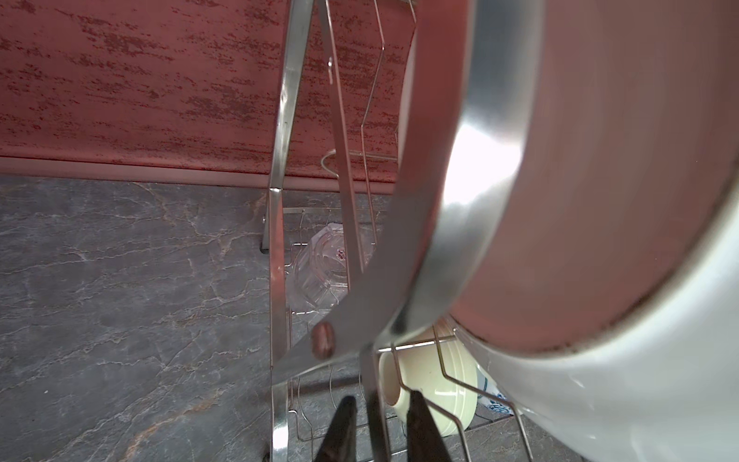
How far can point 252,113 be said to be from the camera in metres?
0.380

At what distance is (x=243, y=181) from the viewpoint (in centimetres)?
45.8

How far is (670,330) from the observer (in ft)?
0.172

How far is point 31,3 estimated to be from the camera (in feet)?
0.823

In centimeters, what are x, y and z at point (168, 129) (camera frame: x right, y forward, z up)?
(-23.8, 38.5, 11.4)

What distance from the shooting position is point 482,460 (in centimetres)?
41.8

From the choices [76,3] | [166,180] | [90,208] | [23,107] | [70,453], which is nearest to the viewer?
[76,3]

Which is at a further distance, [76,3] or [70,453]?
[70,453]

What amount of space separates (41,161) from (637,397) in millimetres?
547

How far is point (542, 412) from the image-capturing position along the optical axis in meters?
0.087

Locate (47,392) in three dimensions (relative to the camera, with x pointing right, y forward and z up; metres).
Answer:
(-0.298, 0.303, -0.140)

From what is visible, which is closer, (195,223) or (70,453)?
(70,453)

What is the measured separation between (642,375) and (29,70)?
0.462 m

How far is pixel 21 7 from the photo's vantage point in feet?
0.827

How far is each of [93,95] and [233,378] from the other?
311mm

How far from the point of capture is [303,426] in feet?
1.191

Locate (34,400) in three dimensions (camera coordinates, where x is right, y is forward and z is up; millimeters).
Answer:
(-305, 299, -145)

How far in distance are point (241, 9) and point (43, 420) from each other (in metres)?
0.385

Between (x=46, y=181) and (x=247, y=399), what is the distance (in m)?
0.326

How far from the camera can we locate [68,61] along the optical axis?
0.294 metres

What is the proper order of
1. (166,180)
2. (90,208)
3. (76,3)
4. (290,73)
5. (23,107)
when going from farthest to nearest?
1. (166,180)
2. (90,208)
3. (23,107)
4. (76,3)
5. (290,73)

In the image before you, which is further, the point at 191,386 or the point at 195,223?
the point at 195,223

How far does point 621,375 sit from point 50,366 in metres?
0.444
